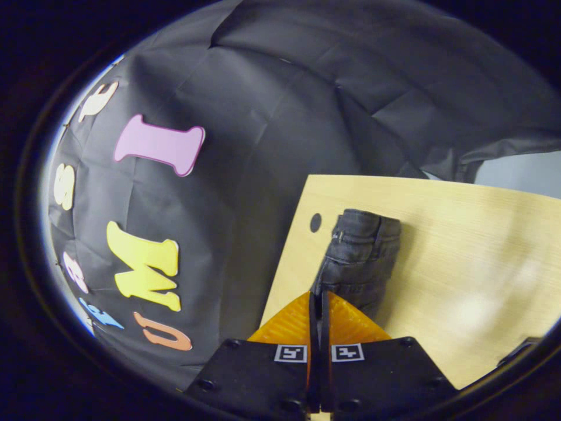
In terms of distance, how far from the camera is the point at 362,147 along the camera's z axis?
0.654 metres

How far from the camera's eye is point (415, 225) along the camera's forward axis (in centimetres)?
21.4

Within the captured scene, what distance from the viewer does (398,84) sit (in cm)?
46.2

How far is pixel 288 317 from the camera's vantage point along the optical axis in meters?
0.097

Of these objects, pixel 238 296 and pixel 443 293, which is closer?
pixel 443 293

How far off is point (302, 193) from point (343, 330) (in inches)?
23.62

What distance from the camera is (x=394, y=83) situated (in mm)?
470

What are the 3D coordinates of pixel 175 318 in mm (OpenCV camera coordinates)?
(-496, 513, 605)

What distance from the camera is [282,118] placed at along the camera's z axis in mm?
576

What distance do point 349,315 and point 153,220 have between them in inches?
24.67

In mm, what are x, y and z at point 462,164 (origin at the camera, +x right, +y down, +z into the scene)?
(896, -287, 593)

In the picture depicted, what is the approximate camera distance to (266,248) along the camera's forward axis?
2.165 ft

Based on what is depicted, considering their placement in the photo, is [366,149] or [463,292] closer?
[463,292]

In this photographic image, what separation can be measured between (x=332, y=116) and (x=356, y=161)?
0.215 metres

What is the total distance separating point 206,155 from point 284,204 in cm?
32.2

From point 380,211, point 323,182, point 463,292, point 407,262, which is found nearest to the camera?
point 463,292

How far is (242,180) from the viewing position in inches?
23.12

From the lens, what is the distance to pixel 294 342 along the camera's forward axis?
7.0 cm

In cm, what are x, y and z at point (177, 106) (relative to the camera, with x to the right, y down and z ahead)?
(-36.3, -38.1, 46.9)

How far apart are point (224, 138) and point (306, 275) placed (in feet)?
1.707

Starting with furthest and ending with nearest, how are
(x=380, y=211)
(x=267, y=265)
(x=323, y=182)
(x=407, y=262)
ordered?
(x=267, y=265), (x=323, y=182), (x=380, y=211), (x=407, y=262)

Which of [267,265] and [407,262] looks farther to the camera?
[267,265]

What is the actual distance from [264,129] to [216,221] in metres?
0.367
